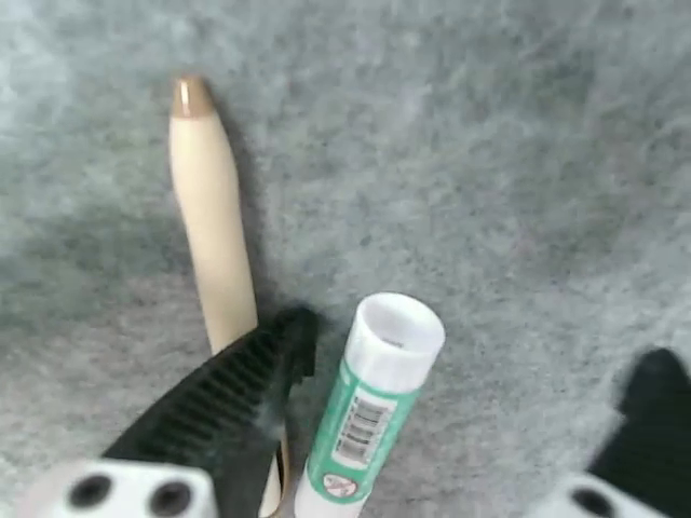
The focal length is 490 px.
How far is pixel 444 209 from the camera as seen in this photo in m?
0.10

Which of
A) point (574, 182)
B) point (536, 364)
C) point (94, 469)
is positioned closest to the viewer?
point (94, 469)

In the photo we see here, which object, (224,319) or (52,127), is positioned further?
(224,319)

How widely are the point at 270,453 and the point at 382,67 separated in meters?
0.08

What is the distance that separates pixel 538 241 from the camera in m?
0.10

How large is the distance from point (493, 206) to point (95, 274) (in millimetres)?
84

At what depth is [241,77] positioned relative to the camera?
82 millimetres

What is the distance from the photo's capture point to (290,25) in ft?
0.25

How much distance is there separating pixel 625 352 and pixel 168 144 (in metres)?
0.12

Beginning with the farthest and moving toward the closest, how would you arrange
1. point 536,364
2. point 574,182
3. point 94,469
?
point 536,364, point 574,182, point 94,469

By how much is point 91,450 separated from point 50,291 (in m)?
0.06

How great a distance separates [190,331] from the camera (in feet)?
0.38

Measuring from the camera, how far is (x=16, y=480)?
0.499 feet

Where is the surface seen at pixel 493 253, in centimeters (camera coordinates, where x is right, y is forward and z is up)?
(3.3, 10.5, 0.0)

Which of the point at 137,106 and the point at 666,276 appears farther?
the point at 666,276

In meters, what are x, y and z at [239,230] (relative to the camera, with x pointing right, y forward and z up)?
(-0.020, 0.099, 0.005)

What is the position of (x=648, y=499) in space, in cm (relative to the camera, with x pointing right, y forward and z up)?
(4.5, 7.1, -3.5)

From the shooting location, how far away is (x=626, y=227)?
102 millimetres

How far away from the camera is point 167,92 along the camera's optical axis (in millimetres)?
83

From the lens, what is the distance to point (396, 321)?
11.2 cm

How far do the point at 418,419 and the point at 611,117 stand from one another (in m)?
0.09

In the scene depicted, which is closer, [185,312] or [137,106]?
[137,106]

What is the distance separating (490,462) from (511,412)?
0.03 meters
